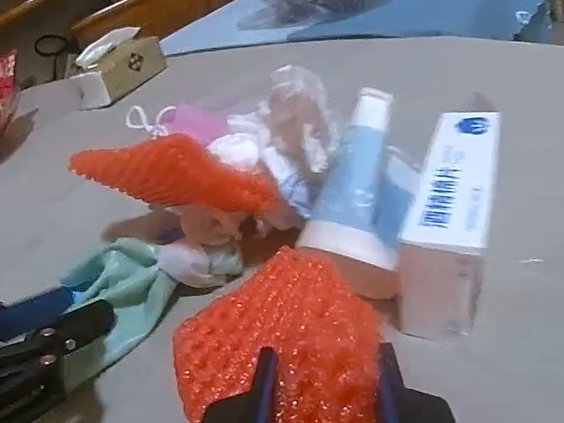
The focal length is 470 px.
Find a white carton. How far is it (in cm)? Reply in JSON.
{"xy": [454, 216], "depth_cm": 16.9}
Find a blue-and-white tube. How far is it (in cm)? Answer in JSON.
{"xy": [356, 193], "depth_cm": 18.9}
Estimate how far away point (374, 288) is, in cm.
19.8
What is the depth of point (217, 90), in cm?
49.2
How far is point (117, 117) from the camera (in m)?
0.515
